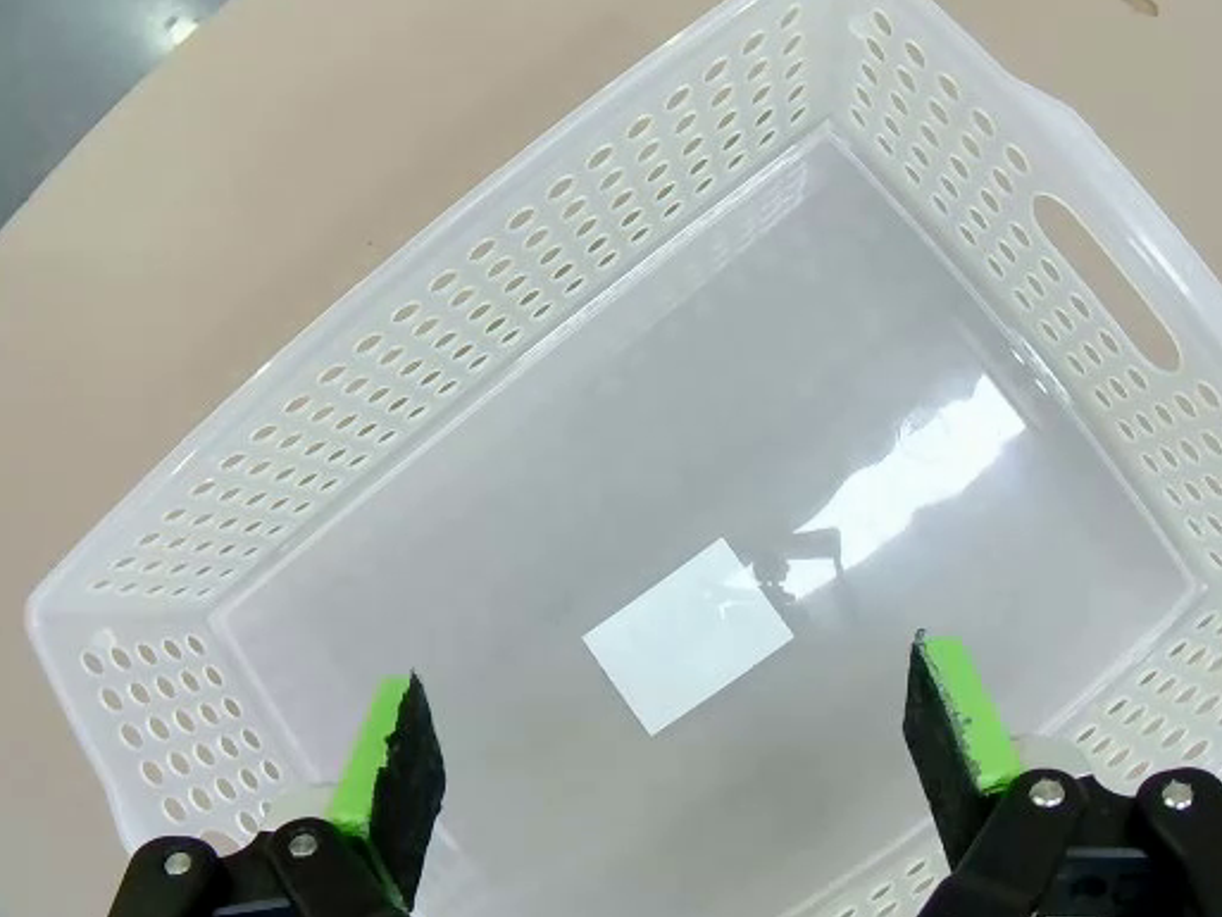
(1) Looking at the picture, what's the actual width of the white label?
Solution: 51 mm
